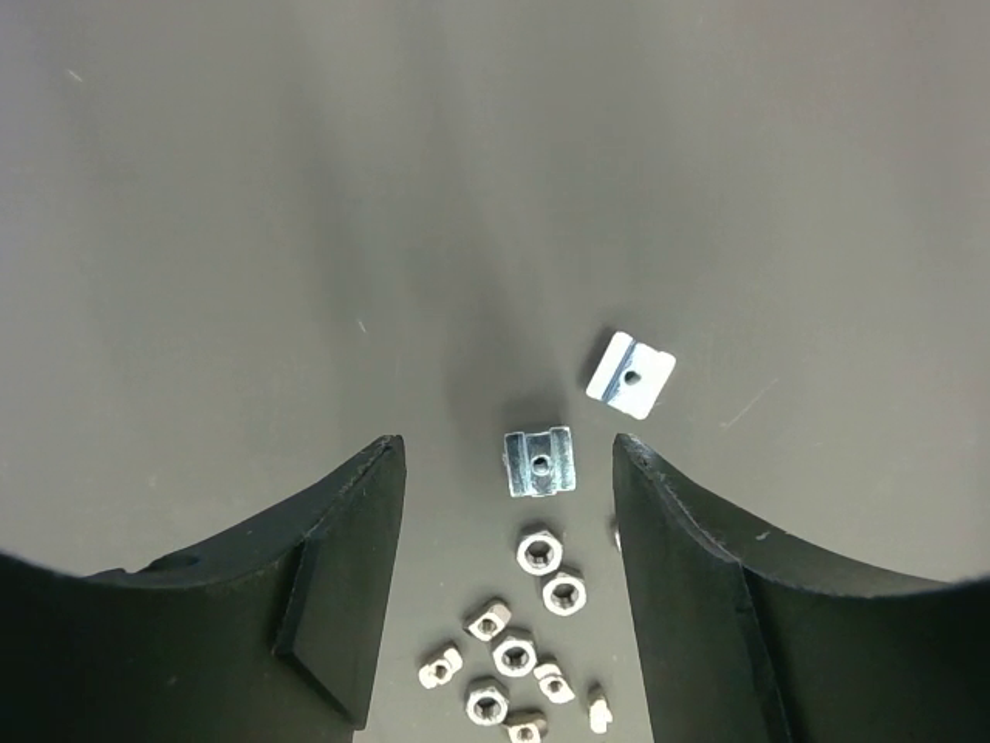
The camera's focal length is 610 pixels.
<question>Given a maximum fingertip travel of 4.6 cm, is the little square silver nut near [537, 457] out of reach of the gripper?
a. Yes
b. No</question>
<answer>b</answer>
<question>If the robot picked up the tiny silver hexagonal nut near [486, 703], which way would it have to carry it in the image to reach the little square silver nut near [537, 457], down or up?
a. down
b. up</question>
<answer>b</answer>
